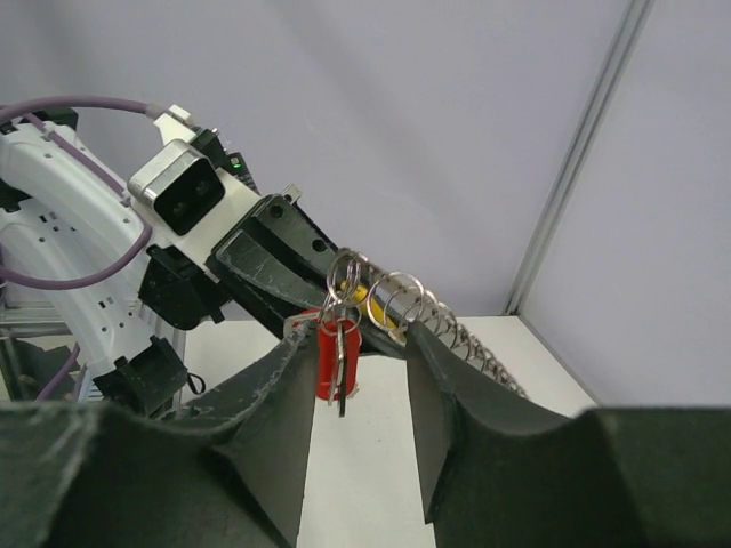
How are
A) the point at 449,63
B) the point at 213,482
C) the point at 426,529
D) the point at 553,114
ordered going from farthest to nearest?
the point at 553,114 > the point at 449,63 > the point at 426,529 > the point at 213,482

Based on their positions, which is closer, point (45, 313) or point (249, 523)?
point (249, 523)

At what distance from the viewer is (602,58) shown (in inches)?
31.34

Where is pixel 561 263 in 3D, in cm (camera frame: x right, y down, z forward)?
(40.3, -2.9, 92.0)

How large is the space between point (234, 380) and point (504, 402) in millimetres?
54

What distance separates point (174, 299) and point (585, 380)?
2.563 ft

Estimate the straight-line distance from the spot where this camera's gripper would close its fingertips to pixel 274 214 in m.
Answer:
0.136

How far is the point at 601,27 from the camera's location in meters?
0.765

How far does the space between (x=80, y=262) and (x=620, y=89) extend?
0.882 metres

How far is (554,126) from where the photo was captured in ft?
2.766

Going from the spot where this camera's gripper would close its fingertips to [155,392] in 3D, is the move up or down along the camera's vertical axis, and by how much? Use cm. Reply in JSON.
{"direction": "down", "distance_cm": 11.0}

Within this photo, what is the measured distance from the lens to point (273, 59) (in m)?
0.655

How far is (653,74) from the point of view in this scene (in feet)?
2.402

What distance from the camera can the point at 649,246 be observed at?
2.414ft

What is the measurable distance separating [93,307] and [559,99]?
0.817 meters

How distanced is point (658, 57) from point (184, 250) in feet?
2.705

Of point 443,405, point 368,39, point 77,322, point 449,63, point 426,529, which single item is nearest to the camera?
point 443,405

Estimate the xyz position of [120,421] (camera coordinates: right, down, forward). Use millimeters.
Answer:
(-20, 12, 36)

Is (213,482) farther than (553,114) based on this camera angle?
No

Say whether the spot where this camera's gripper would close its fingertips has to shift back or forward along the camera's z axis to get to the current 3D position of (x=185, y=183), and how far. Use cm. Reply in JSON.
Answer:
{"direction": "forward", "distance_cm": 9.3}

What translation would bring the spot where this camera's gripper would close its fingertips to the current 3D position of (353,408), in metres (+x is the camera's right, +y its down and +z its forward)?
(-0.020, 0.183, 0.532)

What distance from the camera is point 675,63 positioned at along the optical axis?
2.287 ft

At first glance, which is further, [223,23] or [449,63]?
[449,63]

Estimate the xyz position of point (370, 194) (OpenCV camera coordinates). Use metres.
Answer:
(0.006, -0.151, 0.816)

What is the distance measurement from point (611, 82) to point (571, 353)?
0.517 metres

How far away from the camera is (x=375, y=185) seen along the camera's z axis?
80.9 centimetres

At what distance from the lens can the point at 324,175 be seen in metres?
0.774
